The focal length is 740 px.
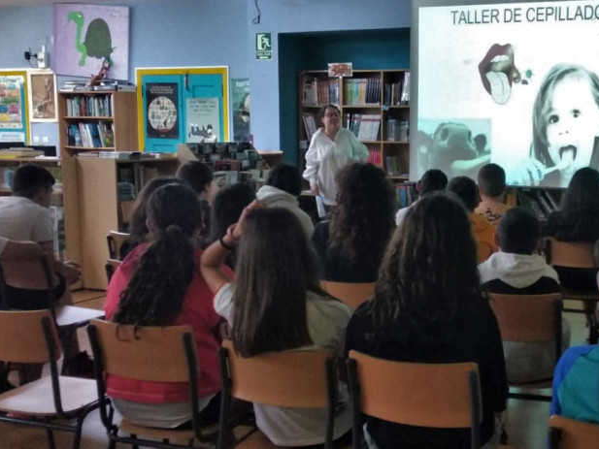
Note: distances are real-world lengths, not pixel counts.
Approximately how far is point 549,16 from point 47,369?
476 centimetres

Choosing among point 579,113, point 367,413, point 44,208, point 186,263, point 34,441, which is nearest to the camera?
point 367,413

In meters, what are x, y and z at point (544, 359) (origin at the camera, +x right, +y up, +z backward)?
(0.95, -0.52, -2.86)

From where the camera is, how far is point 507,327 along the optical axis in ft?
9.10

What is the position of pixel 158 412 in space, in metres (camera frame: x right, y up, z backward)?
(-0.46, -0.61, -2.39)

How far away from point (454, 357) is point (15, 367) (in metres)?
2.91

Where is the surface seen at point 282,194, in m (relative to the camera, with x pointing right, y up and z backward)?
(-0.09, 0.17, -4.03)

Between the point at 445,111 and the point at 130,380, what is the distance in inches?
193

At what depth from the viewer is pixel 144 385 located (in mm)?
2356

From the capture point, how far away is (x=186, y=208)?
2.70 metres

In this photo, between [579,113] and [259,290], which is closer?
[259,290]

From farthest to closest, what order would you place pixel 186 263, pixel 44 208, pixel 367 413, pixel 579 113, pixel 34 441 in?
pixel 579 113 > pixel 44 208 > pixel 34 441 > pixel 186 263 > pixel 367 413

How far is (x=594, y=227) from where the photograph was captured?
13.2 ft

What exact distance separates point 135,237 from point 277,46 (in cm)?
515

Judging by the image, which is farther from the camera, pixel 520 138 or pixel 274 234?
pixel 520 138

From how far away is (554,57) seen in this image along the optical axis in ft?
20.2

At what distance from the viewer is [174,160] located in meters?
6.42

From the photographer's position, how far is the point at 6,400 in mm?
2582

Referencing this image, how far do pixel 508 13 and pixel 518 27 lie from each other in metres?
0.15

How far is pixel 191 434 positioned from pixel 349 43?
6.86 m

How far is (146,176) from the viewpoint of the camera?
20.4 feet

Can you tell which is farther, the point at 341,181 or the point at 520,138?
the point at 520,138

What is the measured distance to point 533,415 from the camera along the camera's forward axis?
11.7 feet
